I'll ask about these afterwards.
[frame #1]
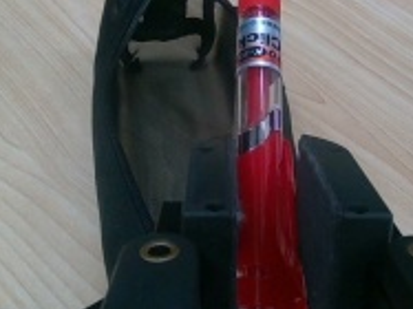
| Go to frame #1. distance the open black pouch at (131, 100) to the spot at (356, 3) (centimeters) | 19.7 |
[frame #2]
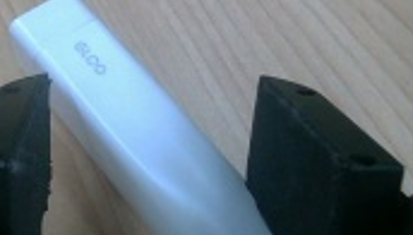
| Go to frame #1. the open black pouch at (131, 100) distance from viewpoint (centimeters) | 28.4 |
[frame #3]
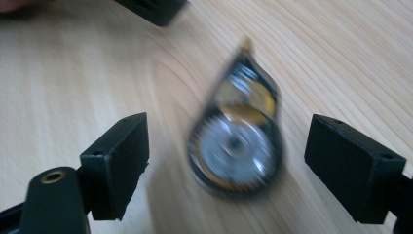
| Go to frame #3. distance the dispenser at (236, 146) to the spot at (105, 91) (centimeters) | 8.9 |
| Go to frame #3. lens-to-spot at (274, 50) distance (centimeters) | 15.4 |
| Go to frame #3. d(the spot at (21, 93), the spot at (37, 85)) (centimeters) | 1.0 |
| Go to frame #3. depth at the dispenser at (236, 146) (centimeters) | 10.6 |
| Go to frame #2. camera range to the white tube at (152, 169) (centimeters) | 11.0 |
